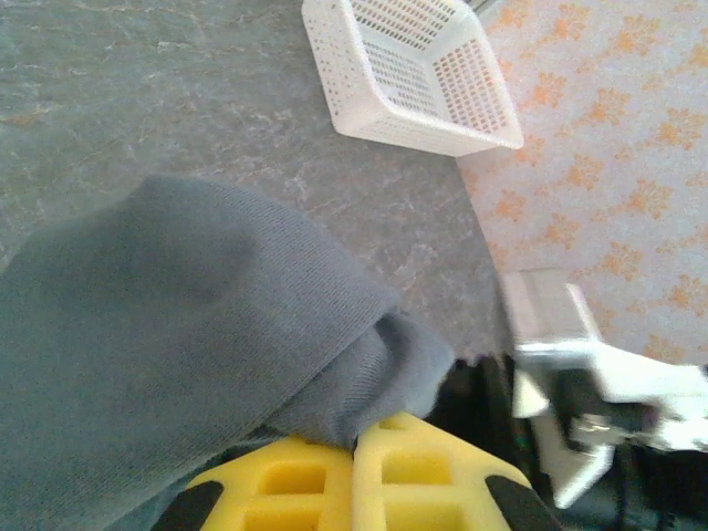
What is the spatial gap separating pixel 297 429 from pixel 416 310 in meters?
0.476

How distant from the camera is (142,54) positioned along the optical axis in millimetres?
400

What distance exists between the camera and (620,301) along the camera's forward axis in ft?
2.088

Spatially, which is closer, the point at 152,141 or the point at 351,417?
the point at 351,417

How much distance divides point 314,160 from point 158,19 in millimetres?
207

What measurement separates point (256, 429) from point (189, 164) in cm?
36.5

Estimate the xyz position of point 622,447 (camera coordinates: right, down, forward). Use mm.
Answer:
(122, 81, 193)

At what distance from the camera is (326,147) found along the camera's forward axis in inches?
20.75

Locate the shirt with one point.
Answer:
(167, 333)

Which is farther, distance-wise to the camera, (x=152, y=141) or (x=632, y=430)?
(x=152, y=141)

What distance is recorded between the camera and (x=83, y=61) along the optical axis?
362mm

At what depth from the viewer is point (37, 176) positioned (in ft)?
1.021

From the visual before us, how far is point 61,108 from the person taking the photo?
0.337 m

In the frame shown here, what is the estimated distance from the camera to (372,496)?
59 mm

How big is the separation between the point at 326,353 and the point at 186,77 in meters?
0.431

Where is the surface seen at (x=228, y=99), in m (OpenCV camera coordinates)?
(-0.125, -0.174, 0.451)

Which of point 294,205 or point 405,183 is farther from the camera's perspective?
point 405,183

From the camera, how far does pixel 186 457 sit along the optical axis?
81 mm
